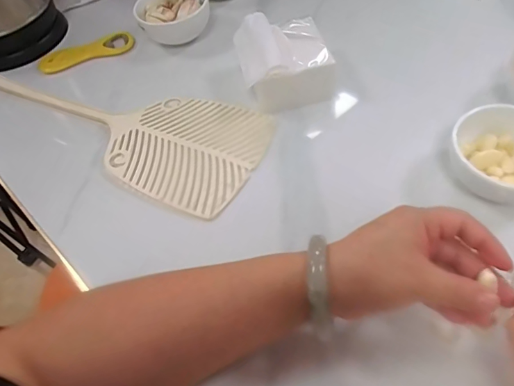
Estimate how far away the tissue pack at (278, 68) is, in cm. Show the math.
Opposite edges: (238, 63), (335, 63)
Actual size ≈ 11.1 cm
Size in pixels = 335 - 238 = 97 px
Focal length ≈ 410 px
Depth = focal length · actual size / size in pixels = 410 · 11.1 / 97 = 46.9 cm
